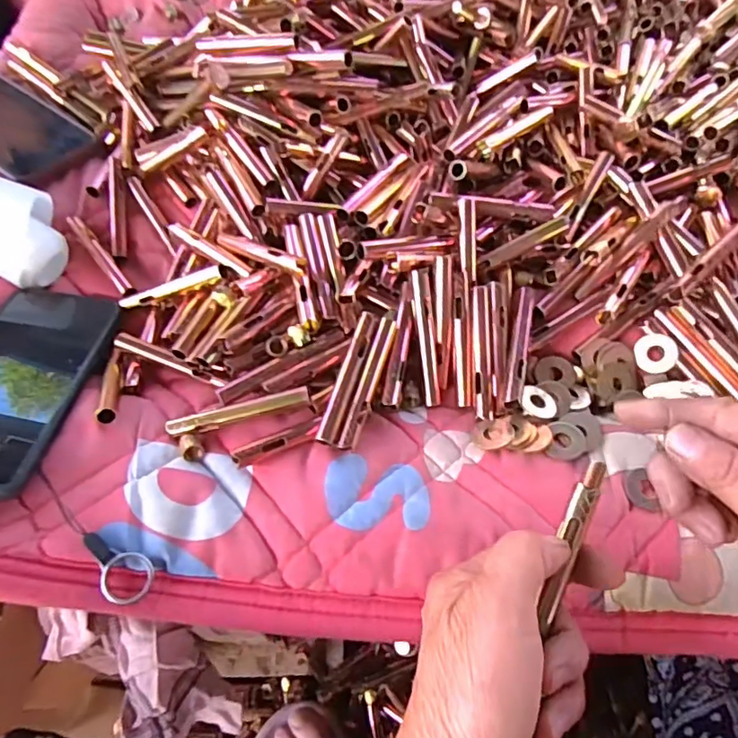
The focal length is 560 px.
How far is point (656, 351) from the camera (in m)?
0.352
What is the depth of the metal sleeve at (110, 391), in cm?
34.3
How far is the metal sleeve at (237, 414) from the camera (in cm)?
32.5
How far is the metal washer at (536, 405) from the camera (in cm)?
33.9
